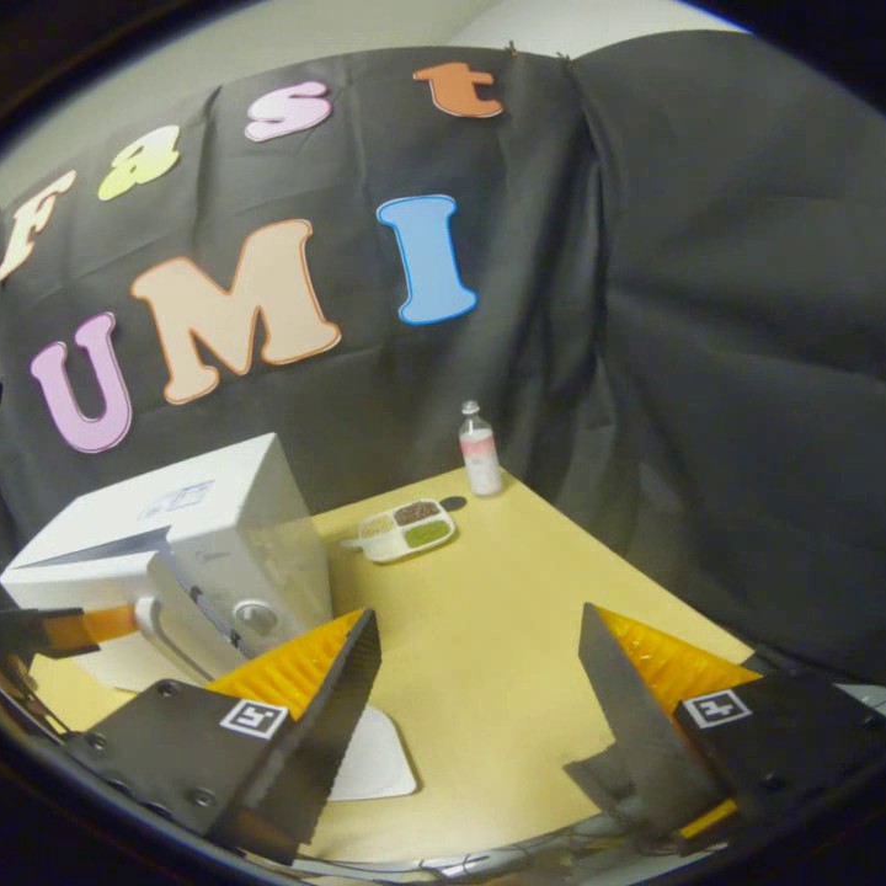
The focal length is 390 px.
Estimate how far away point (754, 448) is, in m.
0.60
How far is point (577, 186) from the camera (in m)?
0.71
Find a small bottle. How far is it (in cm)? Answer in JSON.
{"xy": [481, 449], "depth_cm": 69.0}
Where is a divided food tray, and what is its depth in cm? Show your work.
Location: (409, 528)
Edge pixels: (355, 548), (451, 516)
Size in pixels = sqrt((451 - 355)^2 + (548 - 516)^2) = 101 px
Real size: about 18.0 cm
Depth = focal length * real size / size in pixels = 390 * 18.0 / 101 = 69.5 cm
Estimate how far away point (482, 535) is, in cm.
62.1
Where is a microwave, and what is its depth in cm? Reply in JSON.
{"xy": [199, 528], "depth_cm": 28.9}
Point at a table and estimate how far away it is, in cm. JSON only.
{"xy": [496, 615], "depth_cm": 45.6}
